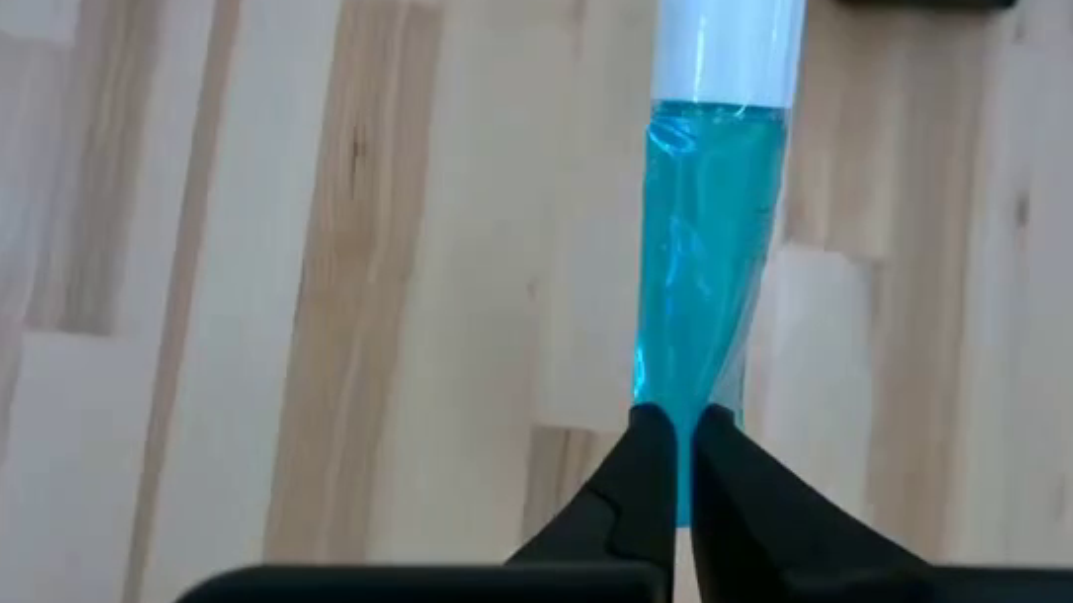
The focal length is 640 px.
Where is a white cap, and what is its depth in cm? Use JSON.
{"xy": [732, 36], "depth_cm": 9.4}
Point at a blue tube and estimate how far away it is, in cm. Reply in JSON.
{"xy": [702, 285], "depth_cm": 10.0}
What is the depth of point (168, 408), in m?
0.23
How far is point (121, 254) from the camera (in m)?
0.23
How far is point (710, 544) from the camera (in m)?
0.08
